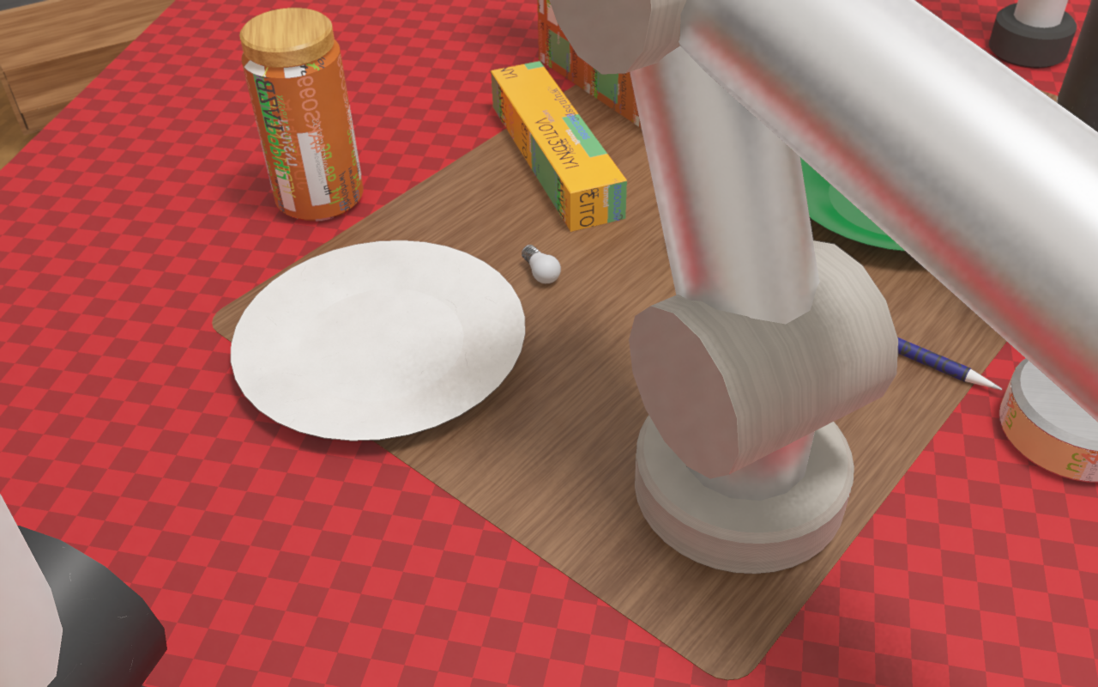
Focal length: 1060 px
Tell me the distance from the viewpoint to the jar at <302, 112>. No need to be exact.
756 mm.
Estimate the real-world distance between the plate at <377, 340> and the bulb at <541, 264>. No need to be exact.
127 mm.
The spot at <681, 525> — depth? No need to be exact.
573 mm.
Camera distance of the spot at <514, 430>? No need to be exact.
663 mm.
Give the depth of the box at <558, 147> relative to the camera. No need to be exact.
828 mm.
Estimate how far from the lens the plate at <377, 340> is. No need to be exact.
719 mm.
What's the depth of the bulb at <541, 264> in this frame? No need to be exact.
752 mm.
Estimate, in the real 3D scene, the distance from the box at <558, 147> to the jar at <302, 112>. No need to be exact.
197 mm.
